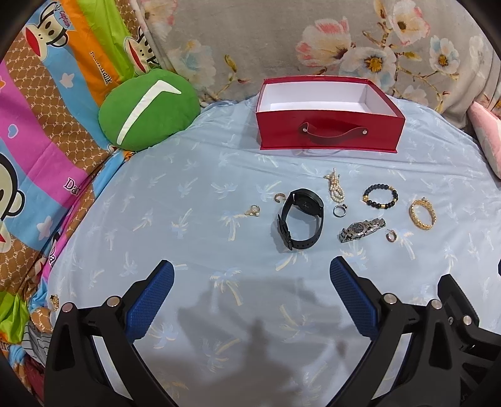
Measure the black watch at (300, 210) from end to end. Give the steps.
Real size ≈ 8.0 cm
Edges: (300, 188), (300, 249)
Size in the image = 249 - 188 = 61 px
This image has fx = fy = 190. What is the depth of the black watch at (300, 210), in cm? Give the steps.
Depth = focal length × real size / size in the image = 190 × 8.0 / 61 = 24.9 cm
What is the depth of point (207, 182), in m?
0.370
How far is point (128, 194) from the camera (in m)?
0.393
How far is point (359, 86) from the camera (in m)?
0.442
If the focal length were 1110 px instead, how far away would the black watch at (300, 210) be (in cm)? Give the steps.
Depth = focal length × real size / size in the image = 1110 × 8.0 / 61 = 145.6 cm
